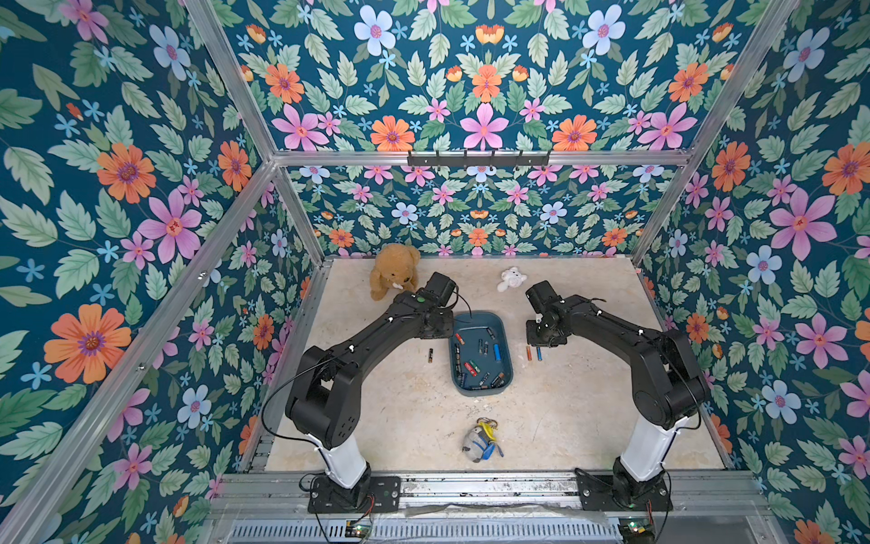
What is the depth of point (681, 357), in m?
0.509
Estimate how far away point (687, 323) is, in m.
1.003
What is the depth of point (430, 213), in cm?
112.7
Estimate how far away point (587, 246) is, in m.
1.237
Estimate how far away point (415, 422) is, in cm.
86.9
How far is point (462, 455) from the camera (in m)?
0.803
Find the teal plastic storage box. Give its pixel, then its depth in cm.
(480, 347), 98.2 cm
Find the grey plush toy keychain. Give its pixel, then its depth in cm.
(479, 444), 77.8 cm
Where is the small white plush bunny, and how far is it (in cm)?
(511, 277), 112.0 cm
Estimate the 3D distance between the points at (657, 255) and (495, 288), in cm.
57.2
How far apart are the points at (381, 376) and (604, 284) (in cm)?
79.9
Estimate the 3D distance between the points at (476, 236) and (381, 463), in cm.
76.8
